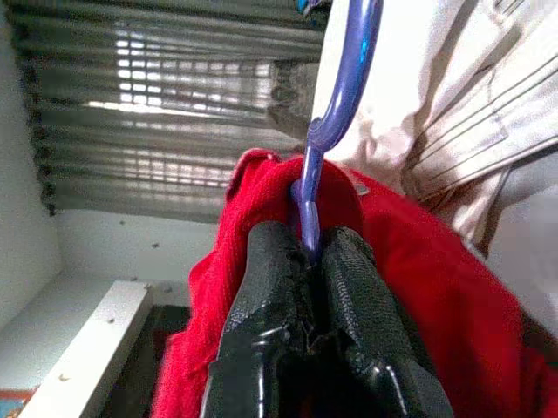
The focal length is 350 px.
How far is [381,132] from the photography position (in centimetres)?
25.3

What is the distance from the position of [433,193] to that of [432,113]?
61 millimetres

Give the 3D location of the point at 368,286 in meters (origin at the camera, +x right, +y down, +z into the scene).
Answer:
(0.017, 0.015, 0.067)

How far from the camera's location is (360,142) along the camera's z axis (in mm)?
267

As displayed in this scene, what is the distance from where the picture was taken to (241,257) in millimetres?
92

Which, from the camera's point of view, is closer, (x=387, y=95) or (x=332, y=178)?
(x=332, y=178)

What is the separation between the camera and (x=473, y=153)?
207 millimetres

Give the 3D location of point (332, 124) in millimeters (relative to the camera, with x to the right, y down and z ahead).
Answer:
(11, -17, 74)

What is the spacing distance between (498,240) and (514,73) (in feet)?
0.310

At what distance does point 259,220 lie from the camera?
0.316 feet

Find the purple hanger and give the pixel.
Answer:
(336, 113)

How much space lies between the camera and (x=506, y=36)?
6.82 inches

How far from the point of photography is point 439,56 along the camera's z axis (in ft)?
0.670

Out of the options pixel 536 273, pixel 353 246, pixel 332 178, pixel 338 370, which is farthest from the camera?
pixel 536 273

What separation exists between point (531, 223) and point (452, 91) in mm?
85

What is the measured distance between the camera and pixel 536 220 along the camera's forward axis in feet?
0.588

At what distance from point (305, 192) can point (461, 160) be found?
165mm
